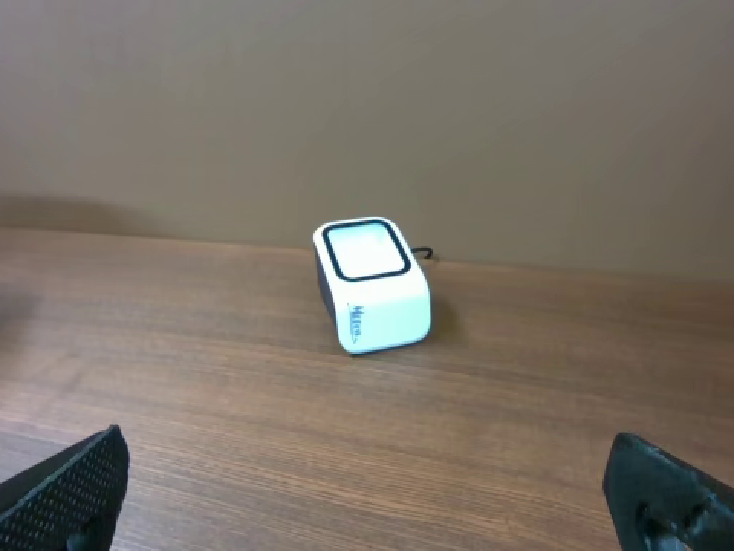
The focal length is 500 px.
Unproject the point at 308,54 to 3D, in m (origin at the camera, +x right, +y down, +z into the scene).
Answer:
(-0.069, -0.258, 0.575)

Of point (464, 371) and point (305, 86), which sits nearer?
point (464, 371)

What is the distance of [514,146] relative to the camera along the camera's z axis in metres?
0.561

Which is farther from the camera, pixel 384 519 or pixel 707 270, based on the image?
pixel 707 270

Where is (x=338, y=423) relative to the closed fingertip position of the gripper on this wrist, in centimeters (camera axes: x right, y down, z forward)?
(-2.1, 7.7, 28.0)

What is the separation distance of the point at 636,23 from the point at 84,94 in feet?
2.235

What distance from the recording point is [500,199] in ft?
1.940

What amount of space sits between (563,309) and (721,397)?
16.0 cm

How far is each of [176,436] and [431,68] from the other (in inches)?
17.61

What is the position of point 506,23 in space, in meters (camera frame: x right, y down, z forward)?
(0.145, -0.260, 0.510)

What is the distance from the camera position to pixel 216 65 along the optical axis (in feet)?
2.001

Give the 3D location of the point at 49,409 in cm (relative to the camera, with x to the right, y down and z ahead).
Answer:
(-25.6, 10.8, 39.7)

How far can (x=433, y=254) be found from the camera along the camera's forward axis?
25.40 inches

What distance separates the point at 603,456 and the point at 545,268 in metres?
0.308

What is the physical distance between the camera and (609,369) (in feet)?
1.398

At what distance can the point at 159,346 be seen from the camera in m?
0.477

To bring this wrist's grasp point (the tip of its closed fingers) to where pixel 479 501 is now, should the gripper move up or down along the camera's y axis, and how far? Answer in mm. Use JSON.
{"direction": "down", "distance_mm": 106}

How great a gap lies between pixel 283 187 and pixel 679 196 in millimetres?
470

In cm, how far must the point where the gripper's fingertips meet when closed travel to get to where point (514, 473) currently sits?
27.0

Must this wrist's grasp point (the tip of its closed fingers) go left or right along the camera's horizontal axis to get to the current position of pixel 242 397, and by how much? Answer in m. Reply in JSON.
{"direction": "left", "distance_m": 0.101}

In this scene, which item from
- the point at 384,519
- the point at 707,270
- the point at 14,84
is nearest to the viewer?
the point at 384,519

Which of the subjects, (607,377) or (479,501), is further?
(607,377)

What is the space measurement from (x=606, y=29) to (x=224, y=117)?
0.450 meters

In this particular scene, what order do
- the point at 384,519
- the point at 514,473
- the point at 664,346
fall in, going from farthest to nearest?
the point at 664,346
the point at 514,473
the point at 384,519

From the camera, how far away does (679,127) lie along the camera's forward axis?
0.510 m

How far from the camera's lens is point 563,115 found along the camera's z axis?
0.534 meters

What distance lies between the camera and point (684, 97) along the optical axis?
1.634 feet
